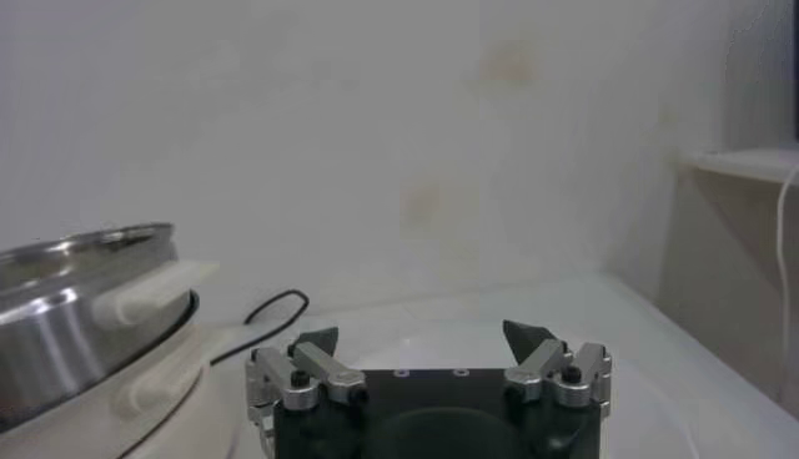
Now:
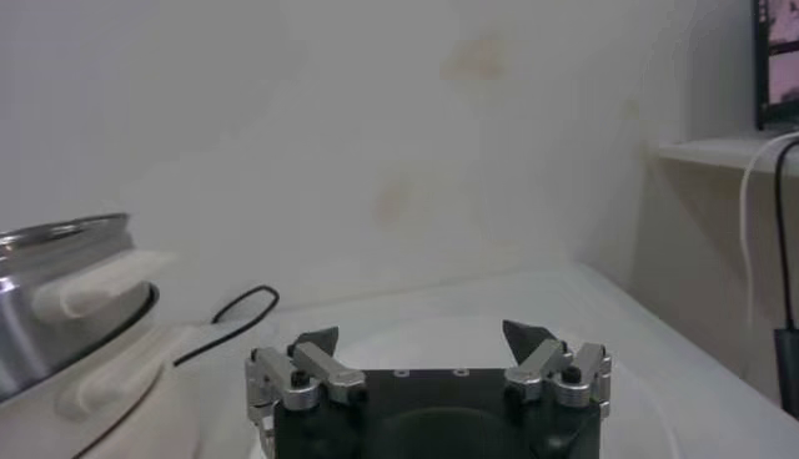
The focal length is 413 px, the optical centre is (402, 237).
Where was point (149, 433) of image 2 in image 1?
[190, 432]
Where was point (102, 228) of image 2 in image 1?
[150, 239]
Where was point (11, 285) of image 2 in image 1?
[73, 295]
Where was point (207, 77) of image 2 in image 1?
[243, 89]
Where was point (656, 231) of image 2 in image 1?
[686, 242]
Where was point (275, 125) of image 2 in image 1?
[306, 135]
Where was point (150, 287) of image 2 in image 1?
[191, 294]
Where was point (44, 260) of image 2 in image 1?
[102, 271]
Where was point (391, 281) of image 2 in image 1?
[416, 287]
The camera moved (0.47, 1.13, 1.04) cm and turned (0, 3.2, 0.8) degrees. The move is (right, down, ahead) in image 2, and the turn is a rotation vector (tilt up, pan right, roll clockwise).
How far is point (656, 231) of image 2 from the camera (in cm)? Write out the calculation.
In image 1: (686, 242)
Lens distortion: small
With the camera's turn undone = (686, 242) rotated by (0, -3.2, -0.8) degrees = (653, 238)
Disparity in y = 238 - 231 = 7 px, too small to triangulate
Estimated depth ≈ 62.7 cm
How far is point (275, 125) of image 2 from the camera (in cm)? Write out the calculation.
In image 1: (306, 135)
Lens distortion: small
With the camera's turn undone = (306, 135) rotated by (0, -3.2, -0.8) degrees = (280, 135)
Disparity in y = 135 - 125 = 10 px
Pixels from centre = 135 - 237 = -102 px
Depth = (focal length × move down - pixels from centre × move ahead) / disparity = (413 × 1.13 - (-102) × 1.04) / 10 = (466.69 - (-106.08)) / 10 = 572.77 / 10 = 57.3 cm
